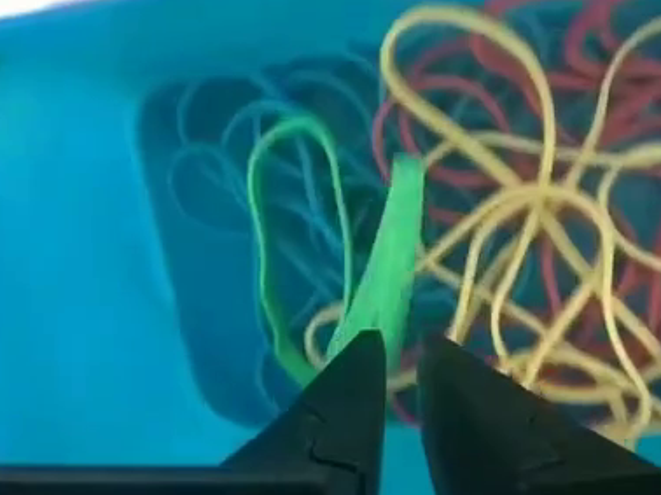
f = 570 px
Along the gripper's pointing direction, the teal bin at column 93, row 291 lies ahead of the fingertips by 0.035 m.
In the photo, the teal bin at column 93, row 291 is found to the left of the gripper.
